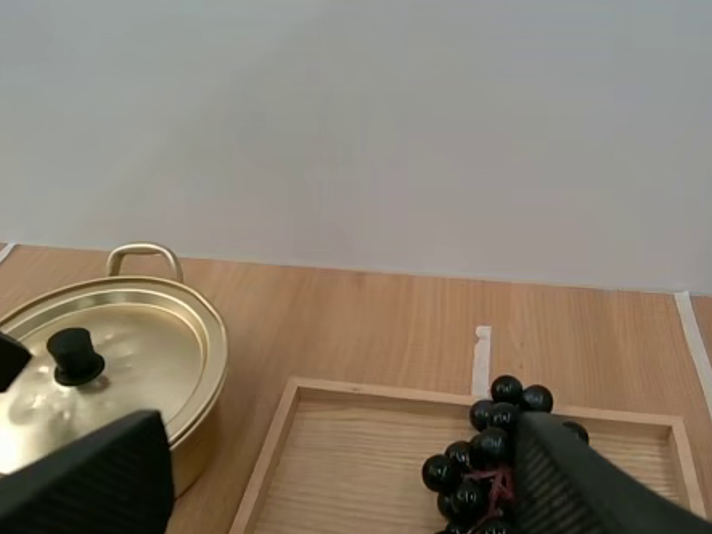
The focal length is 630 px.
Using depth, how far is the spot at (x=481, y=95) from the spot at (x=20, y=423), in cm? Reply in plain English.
It comes to 34.7 cm.
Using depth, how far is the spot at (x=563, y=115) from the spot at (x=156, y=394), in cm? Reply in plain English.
It comes to 31.9 cm.
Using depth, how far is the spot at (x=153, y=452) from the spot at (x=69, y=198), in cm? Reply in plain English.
It comes to 51.6 cm.
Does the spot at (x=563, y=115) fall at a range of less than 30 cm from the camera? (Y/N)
N
